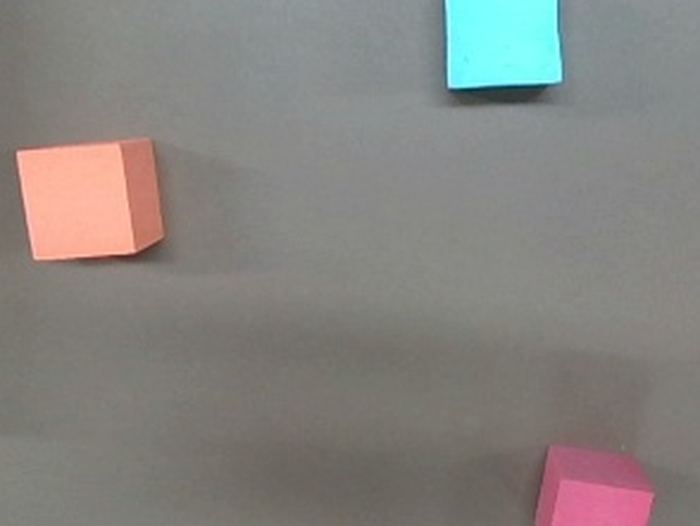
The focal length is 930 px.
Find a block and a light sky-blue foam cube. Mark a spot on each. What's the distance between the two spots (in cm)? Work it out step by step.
Block: pixel (91, 193), depth ≈ 51.5 cm
Light sky-blue foam cube: pixel (503, 15), depth ≈ 49.3 cm
Difference in the image plane ≈ 24.7 cm
Depth difference = 51.5 − 49.3 = 2.2 cm
Straight-line distance = √(difference in the image plane² + depth difference²) = √(24.7² + 2.2²) = 24.8 cm
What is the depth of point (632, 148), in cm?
56.7
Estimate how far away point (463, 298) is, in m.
0.591
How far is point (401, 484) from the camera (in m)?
0.623
